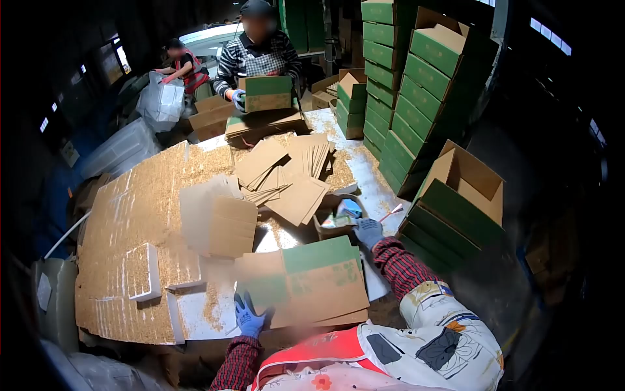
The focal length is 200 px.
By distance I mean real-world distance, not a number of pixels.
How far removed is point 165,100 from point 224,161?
1.224 m

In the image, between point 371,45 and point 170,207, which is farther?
point 170,207

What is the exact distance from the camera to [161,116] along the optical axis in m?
1.429

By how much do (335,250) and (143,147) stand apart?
2.455 m

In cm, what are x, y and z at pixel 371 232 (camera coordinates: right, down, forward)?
(20.3, 11.8, 61.3)

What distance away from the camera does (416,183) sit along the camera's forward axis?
0.782 metres

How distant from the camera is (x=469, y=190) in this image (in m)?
0.464

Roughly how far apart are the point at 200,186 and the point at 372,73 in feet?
2.873

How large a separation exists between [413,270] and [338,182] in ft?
1.749

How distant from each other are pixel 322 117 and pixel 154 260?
4.195 ft

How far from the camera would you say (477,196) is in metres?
0.443

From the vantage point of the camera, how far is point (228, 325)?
608 mm

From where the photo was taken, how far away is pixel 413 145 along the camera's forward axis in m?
0.663

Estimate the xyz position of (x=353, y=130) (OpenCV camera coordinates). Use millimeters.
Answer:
(250, -361, 1054)

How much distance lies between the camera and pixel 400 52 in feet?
1.641

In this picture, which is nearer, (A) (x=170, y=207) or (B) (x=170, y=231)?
(B) (x=170, y=231)

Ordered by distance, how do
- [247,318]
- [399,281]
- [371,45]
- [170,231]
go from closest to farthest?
[399,281] < [247,318] < [371,45] < [170,231]

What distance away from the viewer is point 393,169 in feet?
2.806

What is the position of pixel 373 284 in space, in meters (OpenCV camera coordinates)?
(0.249, 0.341, 0.682)

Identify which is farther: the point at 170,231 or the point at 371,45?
the point at 170,231

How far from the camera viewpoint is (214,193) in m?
0.747

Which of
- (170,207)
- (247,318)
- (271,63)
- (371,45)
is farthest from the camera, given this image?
(271,63)

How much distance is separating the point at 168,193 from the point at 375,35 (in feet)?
4.008
